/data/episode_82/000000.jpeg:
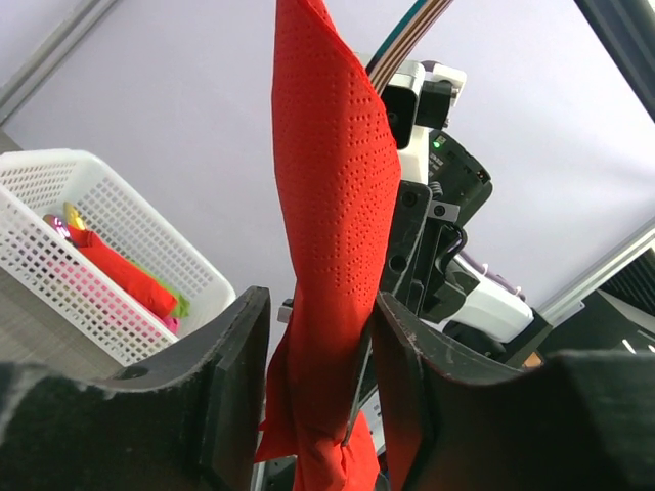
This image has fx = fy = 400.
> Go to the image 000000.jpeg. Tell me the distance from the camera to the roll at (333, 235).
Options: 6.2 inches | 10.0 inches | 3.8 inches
3.8 inches
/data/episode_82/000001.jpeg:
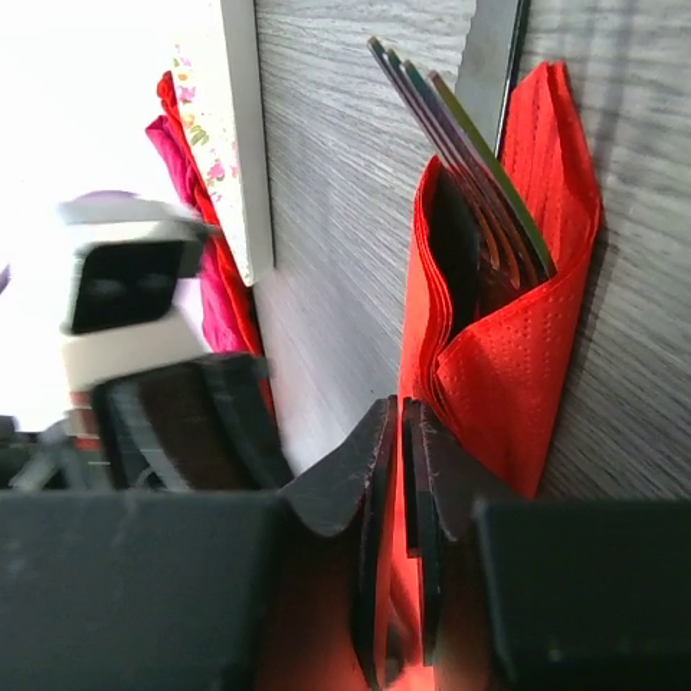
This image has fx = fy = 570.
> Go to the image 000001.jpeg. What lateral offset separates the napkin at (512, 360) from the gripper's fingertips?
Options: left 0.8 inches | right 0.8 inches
right 0.8 inches
